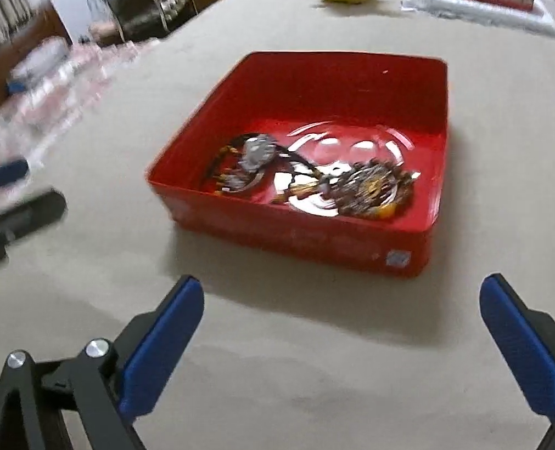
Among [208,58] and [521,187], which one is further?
[208,58]

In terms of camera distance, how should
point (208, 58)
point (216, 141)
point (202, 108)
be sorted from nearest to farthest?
point (202, 108) < point (216, 141) < point (208, 58)

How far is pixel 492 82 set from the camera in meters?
0.363

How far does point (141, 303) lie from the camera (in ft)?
0.952

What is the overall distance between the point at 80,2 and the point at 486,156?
3195 mm

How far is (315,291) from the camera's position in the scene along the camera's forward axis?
262 millimetres

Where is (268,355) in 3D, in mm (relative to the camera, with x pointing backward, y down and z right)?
(-240, 98, -10)

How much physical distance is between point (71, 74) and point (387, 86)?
2147mm

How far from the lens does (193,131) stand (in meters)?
0.340

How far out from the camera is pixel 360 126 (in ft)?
1.179

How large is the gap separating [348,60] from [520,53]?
1.102 feet

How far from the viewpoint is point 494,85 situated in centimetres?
35.8

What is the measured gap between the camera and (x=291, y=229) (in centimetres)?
25.0

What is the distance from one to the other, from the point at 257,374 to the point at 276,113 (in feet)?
1.004

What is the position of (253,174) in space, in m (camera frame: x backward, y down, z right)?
(-0.340, -0.051, -0.025)

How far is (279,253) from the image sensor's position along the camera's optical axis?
0.947 ft

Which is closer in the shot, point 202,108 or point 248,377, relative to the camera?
point 248,377

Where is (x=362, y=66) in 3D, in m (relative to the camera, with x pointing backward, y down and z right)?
(-0.345, -0.182, 0.093)

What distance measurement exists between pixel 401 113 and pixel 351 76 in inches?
2.94

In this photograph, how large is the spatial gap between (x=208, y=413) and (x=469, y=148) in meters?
0.349

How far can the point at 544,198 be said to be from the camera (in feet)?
0.817

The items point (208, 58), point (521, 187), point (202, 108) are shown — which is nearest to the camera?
point (521, 187)

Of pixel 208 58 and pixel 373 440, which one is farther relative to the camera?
pixel 208 58
